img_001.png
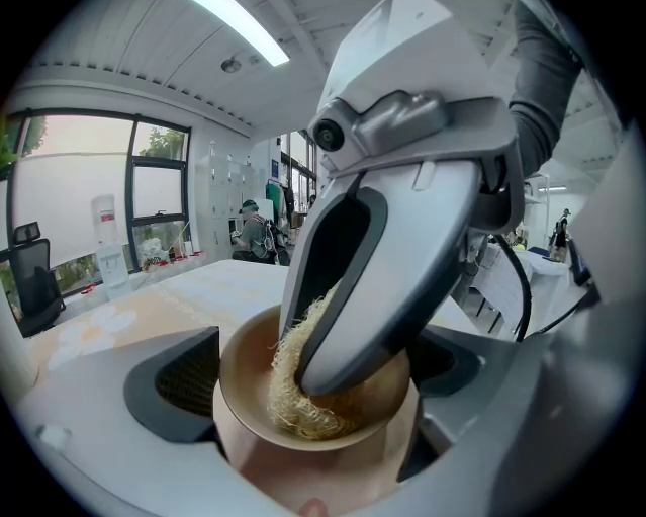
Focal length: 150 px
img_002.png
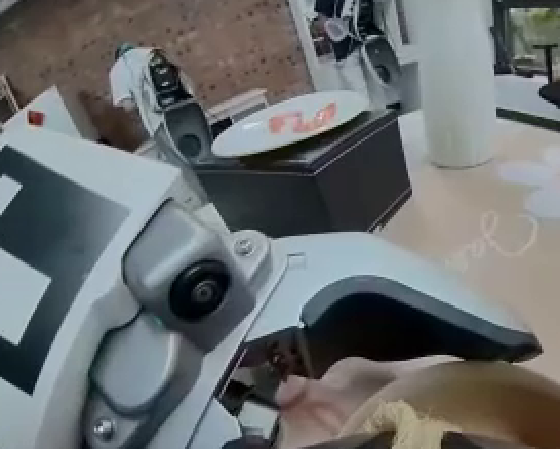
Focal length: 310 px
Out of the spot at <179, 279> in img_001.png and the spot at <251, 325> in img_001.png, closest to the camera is the spot at <251, 325> in img_001.png.
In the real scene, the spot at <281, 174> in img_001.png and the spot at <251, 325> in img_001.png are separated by 14.9 feet, point to point.
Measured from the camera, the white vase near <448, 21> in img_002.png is 0.9 feet away.
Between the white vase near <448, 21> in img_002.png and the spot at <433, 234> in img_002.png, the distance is 0.7 feet.
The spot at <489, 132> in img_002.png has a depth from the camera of 1.0 feet.
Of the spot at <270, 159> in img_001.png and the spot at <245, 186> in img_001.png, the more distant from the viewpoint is the spot at <270, 159> in img_001.png.
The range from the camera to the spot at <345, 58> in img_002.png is 8.1 feet.
